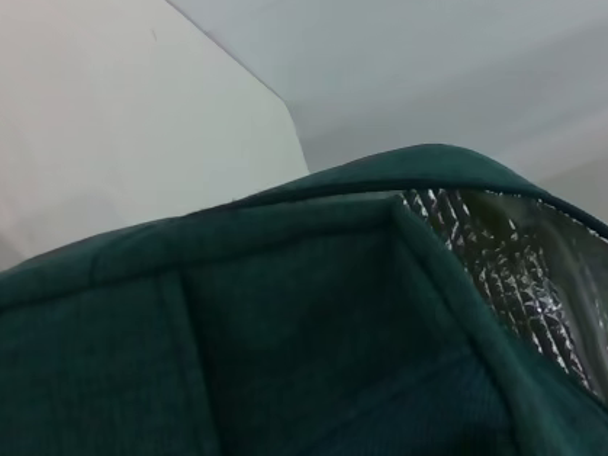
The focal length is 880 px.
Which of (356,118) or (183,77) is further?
(356,118)

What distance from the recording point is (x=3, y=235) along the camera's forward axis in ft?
1.145

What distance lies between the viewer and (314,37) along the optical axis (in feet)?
2.461

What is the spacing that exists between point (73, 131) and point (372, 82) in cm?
49.7

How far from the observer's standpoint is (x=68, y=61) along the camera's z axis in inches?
17.90

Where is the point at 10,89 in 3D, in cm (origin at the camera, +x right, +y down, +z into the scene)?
(-12.8, -6.1, 39.1)

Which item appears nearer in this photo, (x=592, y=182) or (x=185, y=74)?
(x=185, y=74)

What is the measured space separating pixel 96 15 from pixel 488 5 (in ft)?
1.292

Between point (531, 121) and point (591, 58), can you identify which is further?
point (531, 121)

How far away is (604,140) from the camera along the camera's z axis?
1.382m

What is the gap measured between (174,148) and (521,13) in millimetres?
407

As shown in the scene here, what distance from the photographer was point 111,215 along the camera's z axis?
446 mm

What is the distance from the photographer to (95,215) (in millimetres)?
428

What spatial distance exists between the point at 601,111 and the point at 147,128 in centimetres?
85.6

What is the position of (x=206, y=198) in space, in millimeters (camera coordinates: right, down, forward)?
(-65, -20, 591)

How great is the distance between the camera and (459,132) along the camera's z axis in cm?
112.7

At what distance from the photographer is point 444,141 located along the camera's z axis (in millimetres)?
1144
